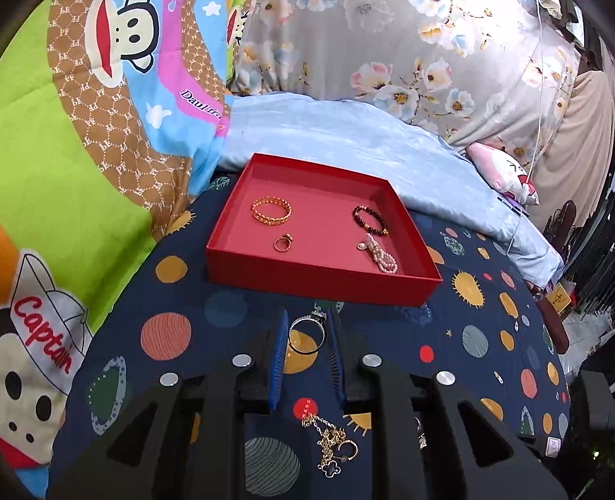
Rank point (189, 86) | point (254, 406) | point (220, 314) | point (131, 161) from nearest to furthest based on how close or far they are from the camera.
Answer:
point (254, 406) < point (220, 314) < point (131, 161) < point (189, 86)

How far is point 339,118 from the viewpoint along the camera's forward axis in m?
0.850

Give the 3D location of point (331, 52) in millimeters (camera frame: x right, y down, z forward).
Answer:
(109, -877, 814)

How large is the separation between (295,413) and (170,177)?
323 mm

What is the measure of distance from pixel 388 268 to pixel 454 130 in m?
1.173

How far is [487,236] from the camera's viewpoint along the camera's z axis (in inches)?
19.51

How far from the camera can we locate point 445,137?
104.2 centimetres

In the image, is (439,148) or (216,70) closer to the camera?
(216,70)

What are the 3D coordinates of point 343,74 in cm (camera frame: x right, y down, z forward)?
(16.5, -80.8, 89.5)

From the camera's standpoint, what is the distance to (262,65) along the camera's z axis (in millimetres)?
870

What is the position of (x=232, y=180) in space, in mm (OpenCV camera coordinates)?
(-128, -119, 390)

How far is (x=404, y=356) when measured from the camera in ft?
0.695

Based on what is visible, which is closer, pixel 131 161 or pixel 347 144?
pixel 131 161

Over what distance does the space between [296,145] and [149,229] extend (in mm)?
344

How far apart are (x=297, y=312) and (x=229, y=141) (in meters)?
0.366

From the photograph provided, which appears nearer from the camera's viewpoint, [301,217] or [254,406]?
[254,406]

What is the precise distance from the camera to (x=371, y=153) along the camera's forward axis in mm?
573

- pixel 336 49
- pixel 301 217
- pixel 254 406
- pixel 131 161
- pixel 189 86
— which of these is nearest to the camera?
pixel 254 406

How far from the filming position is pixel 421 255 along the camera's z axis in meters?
0.277

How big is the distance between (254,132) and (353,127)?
1.479 feet

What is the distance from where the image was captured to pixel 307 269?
0.213 metres

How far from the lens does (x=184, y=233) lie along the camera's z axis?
273mm

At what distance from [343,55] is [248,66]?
0.436 meters
